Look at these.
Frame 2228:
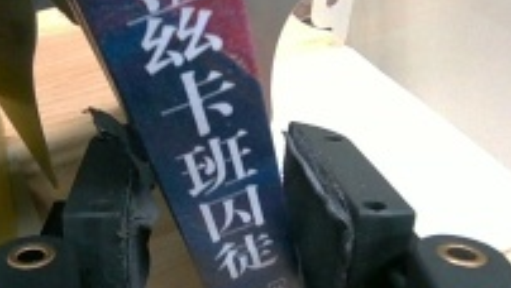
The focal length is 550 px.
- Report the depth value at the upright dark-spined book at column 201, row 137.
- It's 7.6 cm away.
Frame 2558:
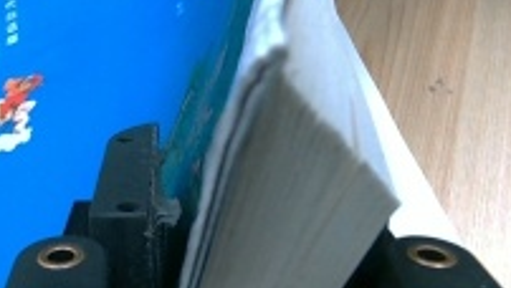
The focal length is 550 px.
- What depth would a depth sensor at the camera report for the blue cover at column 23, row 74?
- Depth: 18.6 cm.
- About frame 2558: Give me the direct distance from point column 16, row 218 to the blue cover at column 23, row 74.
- It's about 5.8 cm.
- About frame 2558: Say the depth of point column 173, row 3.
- About 19.0 cm from the camera.
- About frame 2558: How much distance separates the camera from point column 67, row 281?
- I'd say 6.6 cm.
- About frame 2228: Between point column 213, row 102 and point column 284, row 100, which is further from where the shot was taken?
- Point column 284, row 100 is further away.
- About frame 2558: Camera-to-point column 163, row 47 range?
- Estimated at 18.0 cm.
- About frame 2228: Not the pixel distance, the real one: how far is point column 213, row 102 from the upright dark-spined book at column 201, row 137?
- About 0.6 cm apart.
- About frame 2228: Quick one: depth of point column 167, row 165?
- It's 7.7 cm away.
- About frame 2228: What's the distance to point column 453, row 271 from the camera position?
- About 7.3 cm.
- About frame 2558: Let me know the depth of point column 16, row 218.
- Its depth is about 15.2 cm.
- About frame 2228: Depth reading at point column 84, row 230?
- Somewhere near 7.5 cm.
